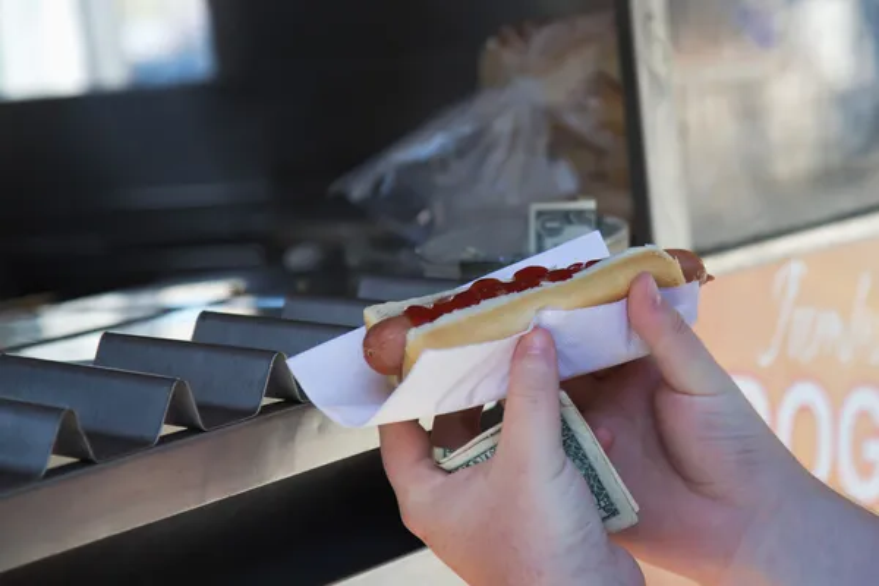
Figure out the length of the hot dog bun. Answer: Roughly 14.4 cm.
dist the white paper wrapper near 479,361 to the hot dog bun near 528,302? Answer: Roughly 4.2 cm.
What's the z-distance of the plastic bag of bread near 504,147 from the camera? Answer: Roughly 122.1 cm.
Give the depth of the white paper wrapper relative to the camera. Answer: Roughly 72.5 cm.
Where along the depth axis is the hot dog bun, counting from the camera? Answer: Roughly 75.0 cm.
